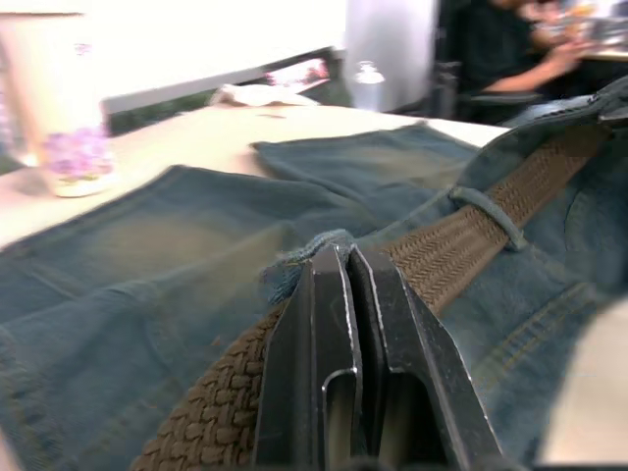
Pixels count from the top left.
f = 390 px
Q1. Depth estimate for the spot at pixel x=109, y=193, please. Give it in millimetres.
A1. 372 millimetres

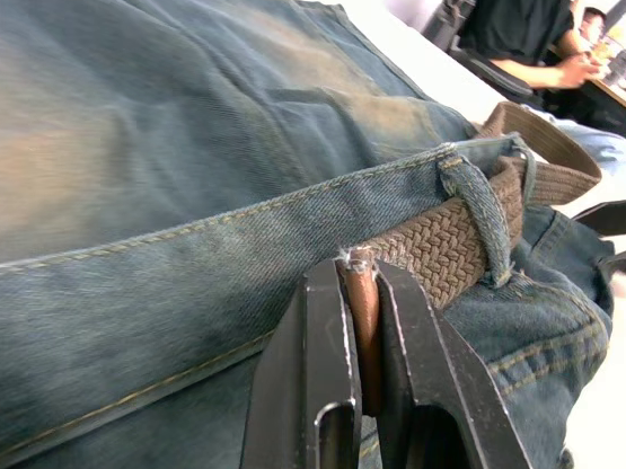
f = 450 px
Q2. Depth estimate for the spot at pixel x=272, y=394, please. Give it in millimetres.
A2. 62 millimetres

